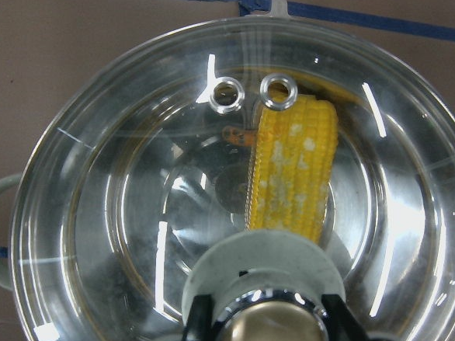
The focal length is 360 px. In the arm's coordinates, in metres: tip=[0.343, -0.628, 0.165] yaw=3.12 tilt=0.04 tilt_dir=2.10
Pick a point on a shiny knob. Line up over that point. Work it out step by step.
Shiny knob: pixel (269, 339)
Spot straight below the gripper: (266, 314)
Gap right in the image ≈ -0.001 m
Gap up in the image ≈ 0.007 m, after correcting for the viewing angle (in raw pixels, the point is below the landing spot)
Image right, in the arm's axes = (cos(yaw), sin(yaw)) = (cos(3.12), sin(3.12)) = (-1.000, 0.022)
Image up, in the arm's axes = (-sin(yaw), cos(yaw)) = (-0.022, -1.000)
Move = gap right · image right + gap up · image up = -0.001 · (-1.000, 0.022) + 0.007 · (-0.022, -1.000) = (0.001, -0.007) m
Target = tip + move = (0.343, -0.628) + (0.001, -0.007) = (0.344, -0.635) m
Distance to move = √(0.001² + (-0.007)²) = 0.007 m
Lined up to begin with (within 0.02 m)? 0.007 < 0.02, so yes
